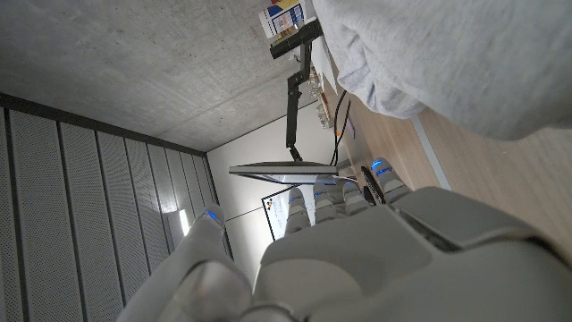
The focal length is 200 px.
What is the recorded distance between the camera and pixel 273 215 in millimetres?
2096

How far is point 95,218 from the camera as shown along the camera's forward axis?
117.7 centimetres

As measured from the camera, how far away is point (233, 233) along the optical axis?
2.41 metres

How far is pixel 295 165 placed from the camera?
64.8 centimetres

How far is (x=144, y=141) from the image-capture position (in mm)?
1700

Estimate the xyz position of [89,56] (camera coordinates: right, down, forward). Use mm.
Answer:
(-997, -530, 1003)

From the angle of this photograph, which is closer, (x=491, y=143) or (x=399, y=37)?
(x=399, y=37)

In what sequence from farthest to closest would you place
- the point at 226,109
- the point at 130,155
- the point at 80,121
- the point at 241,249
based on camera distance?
the point at 241,249 > the point at 226,109 > the point at 130,155 > the point at 80,121

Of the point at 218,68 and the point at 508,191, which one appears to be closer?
the point at 508,191

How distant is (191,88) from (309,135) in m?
1.22

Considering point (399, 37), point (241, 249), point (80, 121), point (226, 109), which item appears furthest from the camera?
point (241, 249)

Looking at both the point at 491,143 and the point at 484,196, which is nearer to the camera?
the point at 491,143

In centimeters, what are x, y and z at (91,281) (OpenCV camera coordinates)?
(-105.6, 54.9, 107.2)

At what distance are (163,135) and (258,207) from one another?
1.20 m

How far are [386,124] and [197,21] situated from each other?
1151mm

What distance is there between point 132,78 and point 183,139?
899 millimetres

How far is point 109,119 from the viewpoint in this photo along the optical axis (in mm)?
1422

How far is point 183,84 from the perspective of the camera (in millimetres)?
1394

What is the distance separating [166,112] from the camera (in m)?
1.59

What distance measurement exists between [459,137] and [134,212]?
179.1 centimetres

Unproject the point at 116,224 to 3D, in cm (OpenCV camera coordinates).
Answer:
(-110.5, 32.2, 128.5)

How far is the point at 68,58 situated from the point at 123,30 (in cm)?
30.6

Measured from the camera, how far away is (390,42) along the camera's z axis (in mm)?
111
